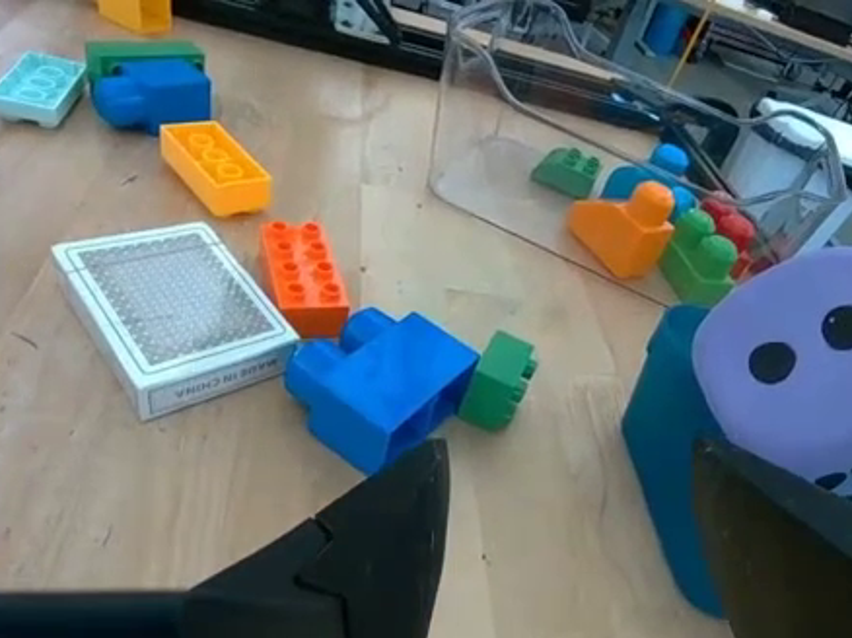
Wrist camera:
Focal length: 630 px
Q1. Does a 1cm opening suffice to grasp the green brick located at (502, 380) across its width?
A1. No.

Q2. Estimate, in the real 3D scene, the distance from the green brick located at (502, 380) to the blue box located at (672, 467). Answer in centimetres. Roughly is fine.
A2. About 8cm.

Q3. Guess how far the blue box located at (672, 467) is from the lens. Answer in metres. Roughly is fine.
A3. About 0.26m.

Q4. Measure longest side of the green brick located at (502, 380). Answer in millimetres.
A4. About 44mm.

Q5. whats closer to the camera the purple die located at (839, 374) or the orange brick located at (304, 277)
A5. The purple die.

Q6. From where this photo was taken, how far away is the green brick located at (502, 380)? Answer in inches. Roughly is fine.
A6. About 11in.

